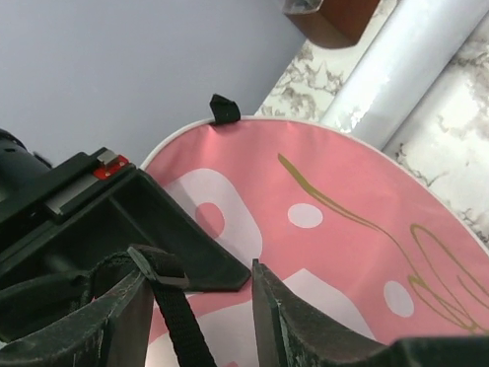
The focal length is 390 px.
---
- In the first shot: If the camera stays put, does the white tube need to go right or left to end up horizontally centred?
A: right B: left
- B
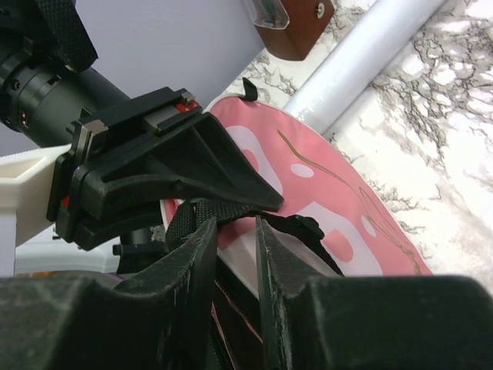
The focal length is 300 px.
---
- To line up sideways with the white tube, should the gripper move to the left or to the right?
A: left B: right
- B
